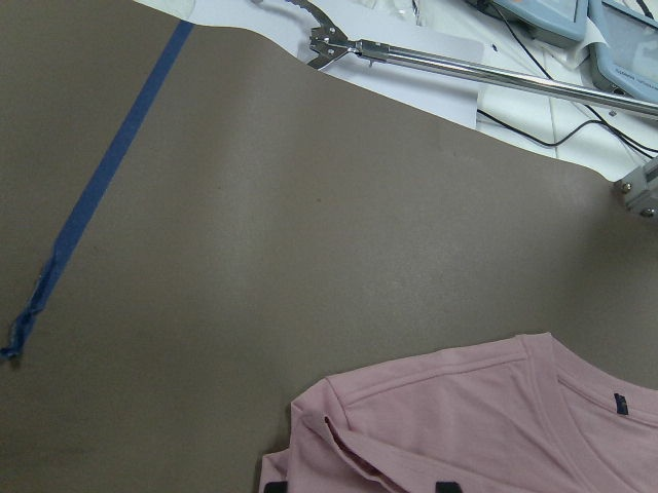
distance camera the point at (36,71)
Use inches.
11.2 inches
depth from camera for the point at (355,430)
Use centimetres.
24.1 centimetres
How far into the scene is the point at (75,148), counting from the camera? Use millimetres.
268 millimetres
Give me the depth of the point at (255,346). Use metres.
0.246 metres
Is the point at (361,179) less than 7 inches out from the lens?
no
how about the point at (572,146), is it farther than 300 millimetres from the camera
yes
